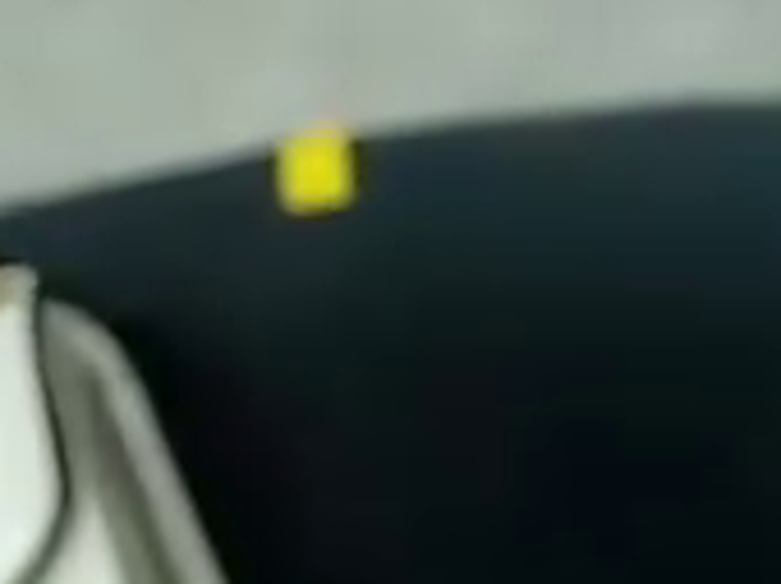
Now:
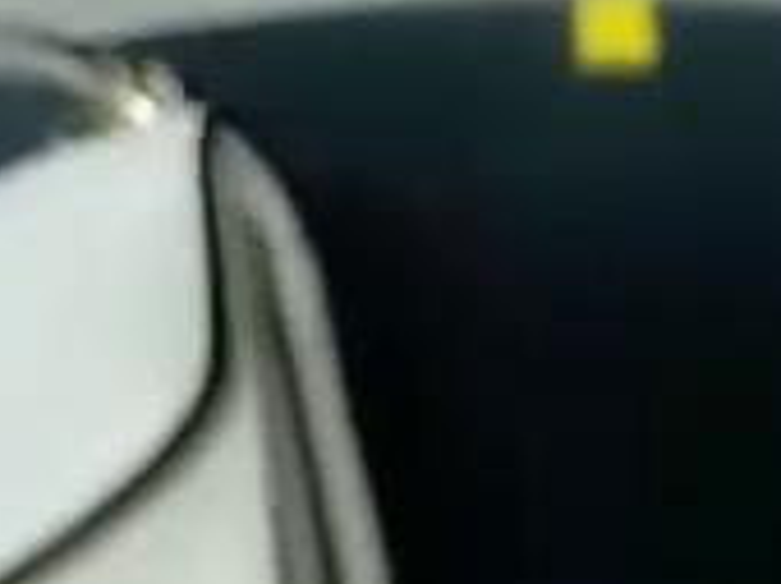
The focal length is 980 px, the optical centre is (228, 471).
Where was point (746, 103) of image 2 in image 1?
[442, 216]
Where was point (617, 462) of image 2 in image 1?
[356, 527]
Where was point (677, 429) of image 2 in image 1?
[400, 495]
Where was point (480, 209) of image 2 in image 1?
[232, 341]
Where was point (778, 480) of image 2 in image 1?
[488, 522]
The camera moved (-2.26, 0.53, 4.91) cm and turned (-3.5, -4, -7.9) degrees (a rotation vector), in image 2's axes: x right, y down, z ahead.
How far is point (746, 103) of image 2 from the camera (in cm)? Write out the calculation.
Same point in image 1: (442, 216)
Lens distortion: too large to triangulate
Estimated depth: about 14.5 cm
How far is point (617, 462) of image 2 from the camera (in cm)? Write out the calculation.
Same point in image 1: (356, 527)
Lens distortion: too large to triangulate
Estimated depth: about 14.6 cm
